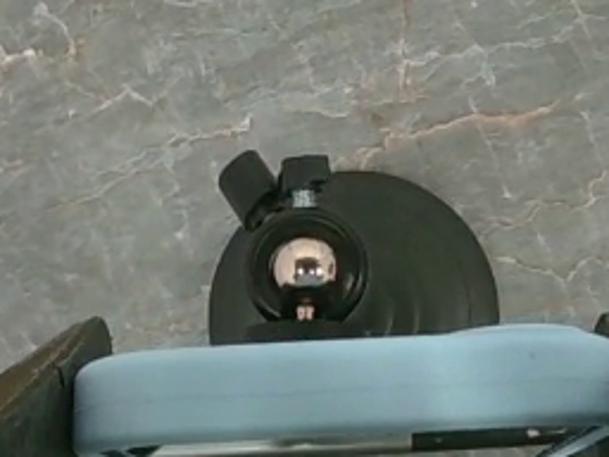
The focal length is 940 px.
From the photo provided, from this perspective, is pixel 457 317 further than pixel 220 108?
No

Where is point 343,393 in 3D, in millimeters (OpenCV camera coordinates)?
(5, 22, 122)

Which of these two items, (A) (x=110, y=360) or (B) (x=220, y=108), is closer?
(A) (x=110, y=360)

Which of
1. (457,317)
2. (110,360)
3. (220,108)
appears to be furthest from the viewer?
(220,108)

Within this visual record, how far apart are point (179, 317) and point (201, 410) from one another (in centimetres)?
26.4

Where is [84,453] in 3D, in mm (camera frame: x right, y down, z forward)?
(-29, 30, 125)

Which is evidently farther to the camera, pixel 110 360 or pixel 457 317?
pixel 457 317

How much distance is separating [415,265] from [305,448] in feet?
0.758

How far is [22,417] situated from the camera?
10.7 centimetres

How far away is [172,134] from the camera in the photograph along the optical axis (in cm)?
38.9

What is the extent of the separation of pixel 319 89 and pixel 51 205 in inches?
4.78

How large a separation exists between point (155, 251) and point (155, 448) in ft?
0.869

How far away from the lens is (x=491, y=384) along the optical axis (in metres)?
0.121

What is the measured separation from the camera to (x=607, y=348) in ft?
0.407

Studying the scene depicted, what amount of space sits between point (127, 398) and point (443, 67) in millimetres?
278

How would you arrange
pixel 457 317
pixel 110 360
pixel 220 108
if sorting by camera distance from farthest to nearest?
pixel 220 108 → pixel 457 317 → pixel 110 360

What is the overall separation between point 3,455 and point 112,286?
291 millimetres

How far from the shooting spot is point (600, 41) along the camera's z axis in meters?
0.367

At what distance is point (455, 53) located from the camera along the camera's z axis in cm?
37.5

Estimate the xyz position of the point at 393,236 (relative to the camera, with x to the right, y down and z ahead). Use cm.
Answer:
(3.5, 0.3, 35.9)

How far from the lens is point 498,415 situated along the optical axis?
12.1 centimetres

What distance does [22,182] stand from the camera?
1.302 ft

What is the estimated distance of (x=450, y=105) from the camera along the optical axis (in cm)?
37.4
